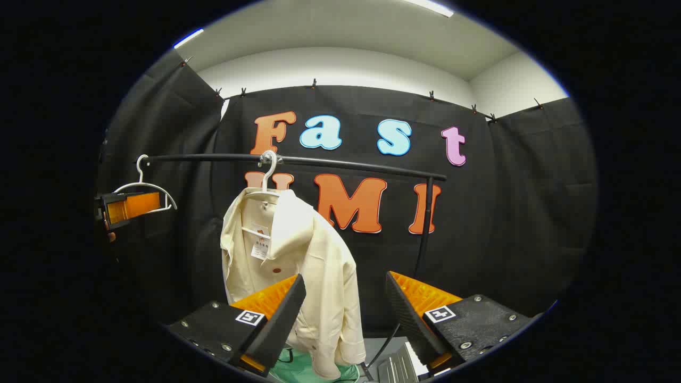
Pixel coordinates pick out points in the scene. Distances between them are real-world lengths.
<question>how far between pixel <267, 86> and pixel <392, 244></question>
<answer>Approx. 62.6 inches.</answer>
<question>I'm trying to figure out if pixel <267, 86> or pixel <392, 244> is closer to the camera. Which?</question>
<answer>Pixel <392, 244>.</answer>
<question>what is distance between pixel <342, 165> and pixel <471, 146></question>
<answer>Approx. 42.6 inches.</answer>
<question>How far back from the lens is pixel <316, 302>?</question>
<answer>Approx. 9.4 inches.</answer>
